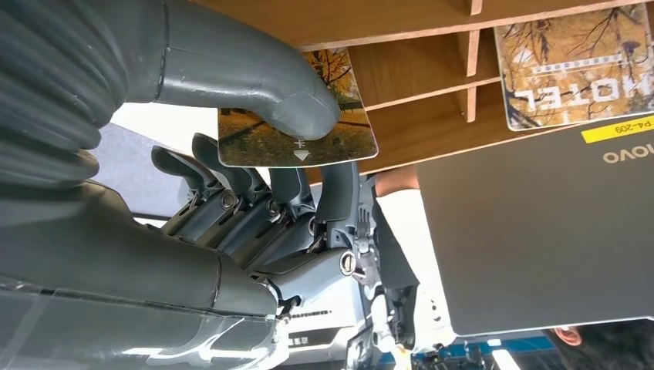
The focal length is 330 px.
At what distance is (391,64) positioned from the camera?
150mm

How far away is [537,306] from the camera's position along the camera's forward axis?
0.245 metres

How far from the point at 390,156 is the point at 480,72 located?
0.055m

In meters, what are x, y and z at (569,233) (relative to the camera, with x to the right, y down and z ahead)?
(0.190, 0.035, 0.257)

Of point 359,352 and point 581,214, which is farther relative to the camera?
point 359,352

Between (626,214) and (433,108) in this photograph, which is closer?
(433,108)

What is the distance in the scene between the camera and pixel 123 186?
255.0 centimetres

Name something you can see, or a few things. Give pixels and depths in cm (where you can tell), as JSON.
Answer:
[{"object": "box", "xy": [416, 77], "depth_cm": 14.6}, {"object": "room key card", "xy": [340, 146]}]

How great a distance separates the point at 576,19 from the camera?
0.422 ft

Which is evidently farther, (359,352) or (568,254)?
(359,352)

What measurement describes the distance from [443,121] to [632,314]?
0.661 feet

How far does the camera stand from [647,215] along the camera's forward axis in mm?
245

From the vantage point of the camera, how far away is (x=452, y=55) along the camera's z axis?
0.143 meters

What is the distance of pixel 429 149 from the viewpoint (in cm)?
16.4

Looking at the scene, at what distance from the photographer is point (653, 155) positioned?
0.258 m

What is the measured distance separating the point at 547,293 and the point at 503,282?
29 millimetres

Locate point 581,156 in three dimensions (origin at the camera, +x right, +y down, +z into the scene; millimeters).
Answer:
(214, -28, 276)

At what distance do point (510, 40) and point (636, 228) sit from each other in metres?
0.211
